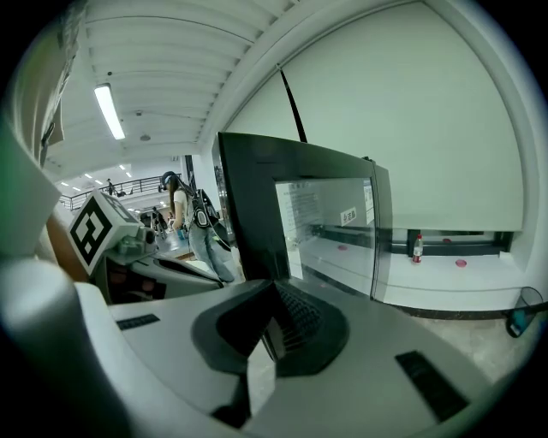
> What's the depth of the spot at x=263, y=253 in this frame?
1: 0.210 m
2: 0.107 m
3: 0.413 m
2: 0.107 m
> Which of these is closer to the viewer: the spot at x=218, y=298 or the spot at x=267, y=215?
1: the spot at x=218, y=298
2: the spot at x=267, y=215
1: the spot at x=218, y=298
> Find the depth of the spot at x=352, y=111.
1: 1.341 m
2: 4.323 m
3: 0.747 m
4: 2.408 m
3: 0.747 m
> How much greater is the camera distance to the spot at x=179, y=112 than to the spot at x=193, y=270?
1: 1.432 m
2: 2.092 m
1: 1.432 m
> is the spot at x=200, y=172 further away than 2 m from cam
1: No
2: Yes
2: Yes
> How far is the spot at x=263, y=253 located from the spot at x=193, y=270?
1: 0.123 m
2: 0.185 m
1: 0.123 m
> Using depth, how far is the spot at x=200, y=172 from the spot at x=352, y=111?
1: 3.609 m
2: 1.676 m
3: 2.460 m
1: 3.609 m
